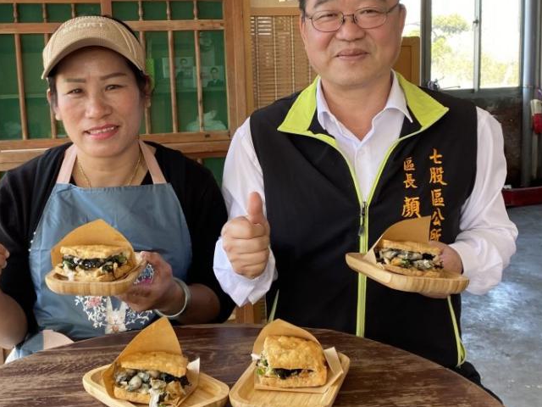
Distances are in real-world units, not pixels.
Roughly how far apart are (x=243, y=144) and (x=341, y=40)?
1.49 ft

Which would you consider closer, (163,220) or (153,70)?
(163,220)

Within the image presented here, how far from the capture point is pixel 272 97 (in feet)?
11.9

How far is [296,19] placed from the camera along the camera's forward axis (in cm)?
359

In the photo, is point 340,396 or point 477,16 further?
point 477,16

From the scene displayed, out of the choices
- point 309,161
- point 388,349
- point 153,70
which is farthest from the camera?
point 153,70

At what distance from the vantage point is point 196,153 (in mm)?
3483

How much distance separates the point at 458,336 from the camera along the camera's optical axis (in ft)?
6.28

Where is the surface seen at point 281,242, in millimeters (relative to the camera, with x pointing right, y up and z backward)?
(31, -116, -1948)

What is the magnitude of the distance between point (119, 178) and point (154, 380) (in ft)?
2.79

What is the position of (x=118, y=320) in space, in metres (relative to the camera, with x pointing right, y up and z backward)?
(-0.46, -0.35, -1.93)

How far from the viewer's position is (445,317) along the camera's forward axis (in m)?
1.91

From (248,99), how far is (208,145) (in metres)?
0.33

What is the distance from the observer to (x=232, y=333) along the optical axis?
5.69ft

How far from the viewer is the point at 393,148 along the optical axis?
1.86 meters

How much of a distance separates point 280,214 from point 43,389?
84cm

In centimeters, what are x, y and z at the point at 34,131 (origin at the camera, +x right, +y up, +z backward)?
(-124, 38, -334)

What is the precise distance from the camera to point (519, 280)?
18.2 ft

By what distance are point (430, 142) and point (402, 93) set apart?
173 mm

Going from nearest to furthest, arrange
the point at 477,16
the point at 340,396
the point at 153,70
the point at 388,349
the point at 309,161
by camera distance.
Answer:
the point at 340,396 → the point at 388,349 → the point at 309,161 → the point at 153,70 → the point at 477,16

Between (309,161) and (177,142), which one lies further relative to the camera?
(177,142)

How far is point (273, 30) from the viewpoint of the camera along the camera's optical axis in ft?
11.6

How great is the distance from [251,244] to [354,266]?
0.28 m
